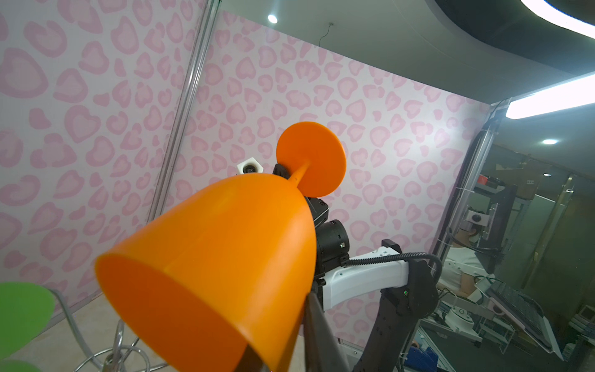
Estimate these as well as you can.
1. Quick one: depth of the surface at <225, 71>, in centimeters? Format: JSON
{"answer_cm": 75.4}
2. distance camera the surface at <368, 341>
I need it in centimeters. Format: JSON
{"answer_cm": 45.5}
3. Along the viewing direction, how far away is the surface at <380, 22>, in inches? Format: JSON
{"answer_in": 81.7}
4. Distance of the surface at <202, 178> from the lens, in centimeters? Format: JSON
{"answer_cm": 79.0}
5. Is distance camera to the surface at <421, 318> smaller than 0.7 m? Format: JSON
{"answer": true}
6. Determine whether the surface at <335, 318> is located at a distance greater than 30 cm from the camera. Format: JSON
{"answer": true}
